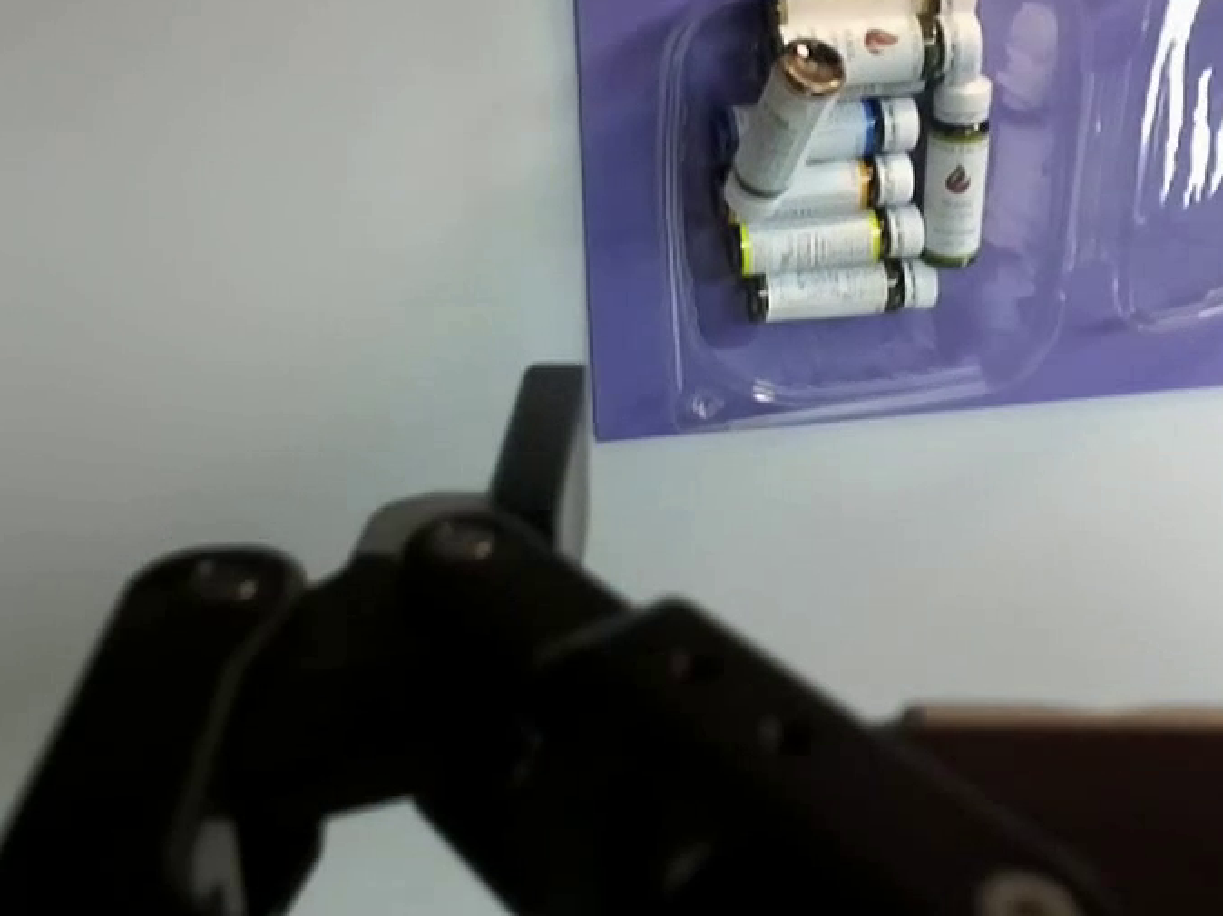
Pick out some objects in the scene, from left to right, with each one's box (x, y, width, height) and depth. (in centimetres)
- small glass bottle: [722, 40, 124, 181], 44.5 cm
- small glass bottle: [729, 205, 196, 73], 53.4 cm
- small glass bottle: [744, 261, 196, 62], 54.6 cm
- small glass bottle: [922, 76, 71, 192], 52.0 cm
- white plastic object: [931, 76, 62, 51], 51.5 cm

